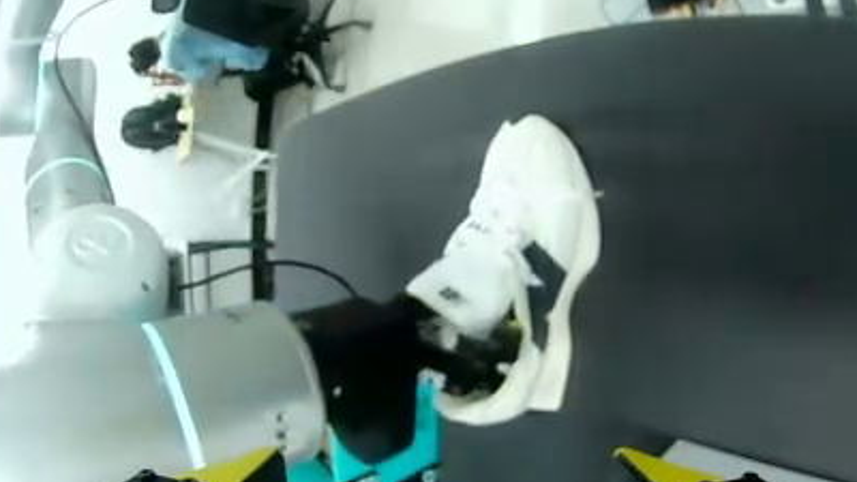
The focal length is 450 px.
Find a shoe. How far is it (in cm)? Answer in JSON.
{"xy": [485, 285], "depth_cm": 36.6}
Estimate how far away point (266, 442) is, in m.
0.192
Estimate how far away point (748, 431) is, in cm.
29.2
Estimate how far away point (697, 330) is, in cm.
32.7
